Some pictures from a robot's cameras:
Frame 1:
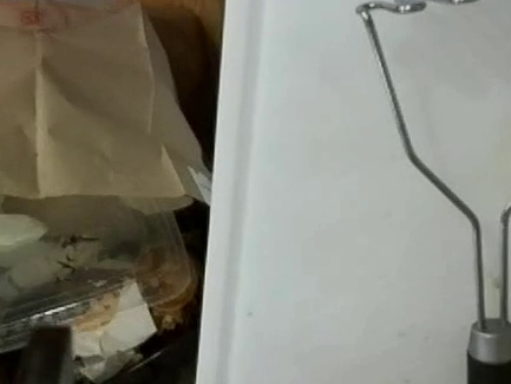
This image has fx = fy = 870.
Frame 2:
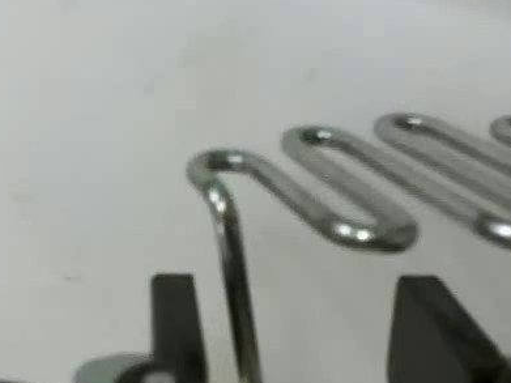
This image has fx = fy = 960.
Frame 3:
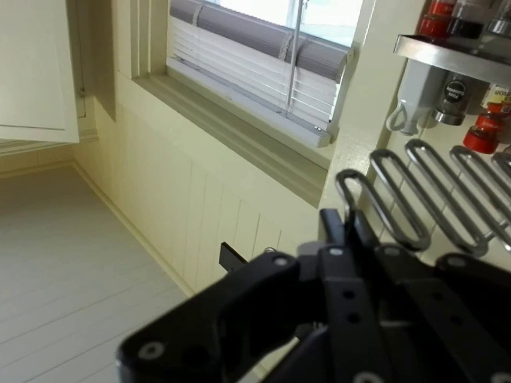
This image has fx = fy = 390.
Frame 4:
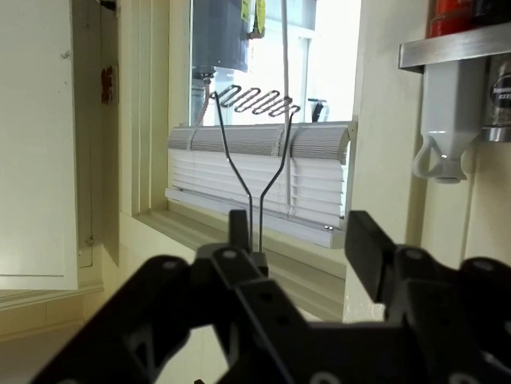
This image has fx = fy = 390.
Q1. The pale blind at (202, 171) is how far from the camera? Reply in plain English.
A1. The camera sees the pale blind at (202, 171) at a depth of 107.8 centimeters.

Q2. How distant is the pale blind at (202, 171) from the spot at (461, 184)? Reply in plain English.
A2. A string stretched from the spot at (461, 184) to the pale blind at (202, 171) would measure 72.6 centimeters.

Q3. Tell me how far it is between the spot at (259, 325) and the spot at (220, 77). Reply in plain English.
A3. The estimated distance from the spot at (220, 77) to the spot at (259, 325) is 163.6 centimeters.

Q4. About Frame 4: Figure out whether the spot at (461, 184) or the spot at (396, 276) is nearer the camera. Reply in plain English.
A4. When the spot at (396, 276) and the spot at (461, 184) are compared by distance to the camera, the closer is the spot at (396, 276).

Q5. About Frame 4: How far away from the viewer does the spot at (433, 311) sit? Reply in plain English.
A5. From where the picture was taken, the spot at (433, 311) is about 9.5 centimeters away.

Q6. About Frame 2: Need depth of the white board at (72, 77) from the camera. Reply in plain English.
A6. The white board at (72, 77) is at a depth of 18.5 centimeters.

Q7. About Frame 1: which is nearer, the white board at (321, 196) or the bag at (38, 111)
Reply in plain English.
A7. When the white board at (321, 196) and the bag at (38, 111) are compared by distance to the camera, the closer is the white board.

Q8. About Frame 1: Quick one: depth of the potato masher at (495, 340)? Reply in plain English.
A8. The estimated depth of the potato masher at (495, 340) from the camera is 46.6 centimeters.

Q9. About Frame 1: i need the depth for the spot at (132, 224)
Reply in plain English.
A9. From the lens, the spot at (132, 224) is about 75.8 centimeters away.

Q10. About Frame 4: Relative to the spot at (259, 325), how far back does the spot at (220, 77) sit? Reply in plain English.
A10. From the viewpoint, the spot at (220, 77) is farther than the spot at (259, 325) by approximately 154.8 centimeters.

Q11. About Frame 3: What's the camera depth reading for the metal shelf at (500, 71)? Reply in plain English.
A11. The metal shelf at (500, 71) is at a depth of 46.4 centimeters.

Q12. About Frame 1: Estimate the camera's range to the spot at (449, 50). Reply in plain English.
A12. From the lens, the spot at (449, 50) is about 46.4 centimeters away.

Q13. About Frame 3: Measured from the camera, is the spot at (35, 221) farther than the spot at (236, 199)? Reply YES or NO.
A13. YES

